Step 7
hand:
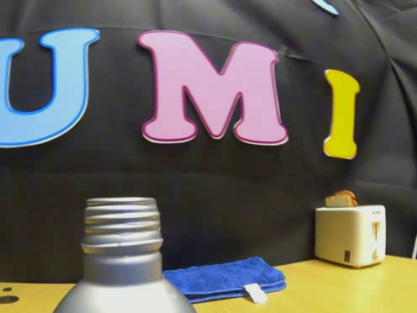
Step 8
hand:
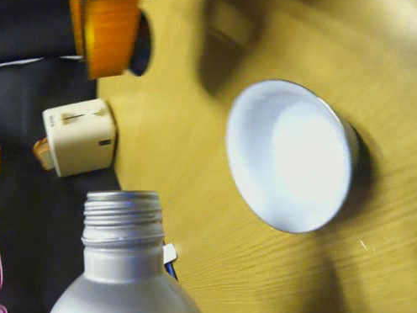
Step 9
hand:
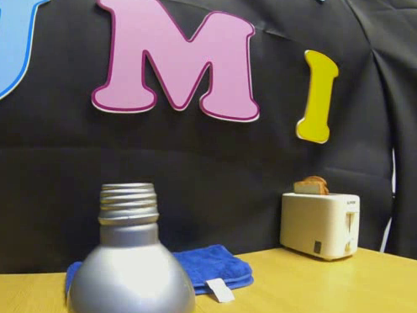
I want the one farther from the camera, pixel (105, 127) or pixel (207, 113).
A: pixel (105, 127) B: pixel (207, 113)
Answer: B
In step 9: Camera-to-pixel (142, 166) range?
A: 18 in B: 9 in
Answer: A
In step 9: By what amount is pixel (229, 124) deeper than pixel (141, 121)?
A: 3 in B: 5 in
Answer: A
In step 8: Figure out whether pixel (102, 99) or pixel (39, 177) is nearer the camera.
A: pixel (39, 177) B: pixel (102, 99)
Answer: A
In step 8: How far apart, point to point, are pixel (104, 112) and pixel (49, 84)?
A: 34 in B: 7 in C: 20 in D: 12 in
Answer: B
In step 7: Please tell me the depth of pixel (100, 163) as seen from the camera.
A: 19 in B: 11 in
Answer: A
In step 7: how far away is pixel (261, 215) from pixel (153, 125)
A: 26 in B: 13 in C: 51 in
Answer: B
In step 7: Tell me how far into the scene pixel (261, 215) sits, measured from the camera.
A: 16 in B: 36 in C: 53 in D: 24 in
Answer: D
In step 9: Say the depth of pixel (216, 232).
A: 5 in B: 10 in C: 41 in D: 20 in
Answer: D
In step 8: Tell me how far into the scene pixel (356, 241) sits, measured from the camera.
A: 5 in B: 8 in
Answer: A
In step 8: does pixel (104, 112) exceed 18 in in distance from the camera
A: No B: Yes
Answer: B
